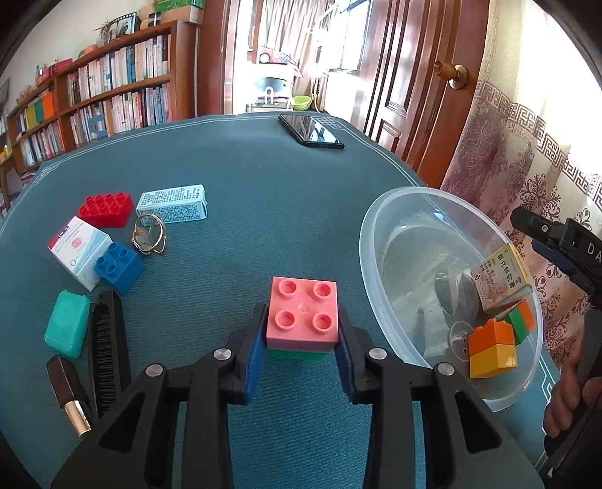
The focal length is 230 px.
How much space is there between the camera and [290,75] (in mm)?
3303

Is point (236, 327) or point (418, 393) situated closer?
point (418, 393)

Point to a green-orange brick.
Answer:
(521, 319)

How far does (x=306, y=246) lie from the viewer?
19.4cm

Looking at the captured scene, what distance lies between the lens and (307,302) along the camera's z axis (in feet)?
0.341

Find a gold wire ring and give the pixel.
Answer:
(149,233)

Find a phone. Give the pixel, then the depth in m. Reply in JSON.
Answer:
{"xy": [310, 129], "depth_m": 0.373}

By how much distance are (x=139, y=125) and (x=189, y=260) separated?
1.131 meters

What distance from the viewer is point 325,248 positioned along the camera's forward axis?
0.639ft

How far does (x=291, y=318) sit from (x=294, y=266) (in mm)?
82

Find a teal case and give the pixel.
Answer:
[67, 330]

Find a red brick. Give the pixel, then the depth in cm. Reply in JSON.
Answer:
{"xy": [107, 208], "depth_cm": 16.9}

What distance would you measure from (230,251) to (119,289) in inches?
3.73

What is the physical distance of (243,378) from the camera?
0.068m

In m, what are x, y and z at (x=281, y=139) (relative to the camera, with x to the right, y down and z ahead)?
(-0.025, -0.179, 0.342)

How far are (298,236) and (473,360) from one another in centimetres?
18.4

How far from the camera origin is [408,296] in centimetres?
16.8

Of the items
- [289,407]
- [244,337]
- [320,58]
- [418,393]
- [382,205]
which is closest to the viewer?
[418,393]

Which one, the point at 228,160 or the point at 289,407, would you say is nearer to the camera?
the point at 289,407

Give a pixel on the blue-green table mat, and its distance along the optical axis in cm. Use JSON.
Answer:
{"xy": [264, 195], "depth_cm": 23.4}

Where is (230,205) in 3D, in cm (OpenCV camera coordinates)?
(-6.5, -4.5, 21.7)

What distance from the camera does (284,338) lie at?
0.093m

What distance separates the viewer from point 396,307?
161mm
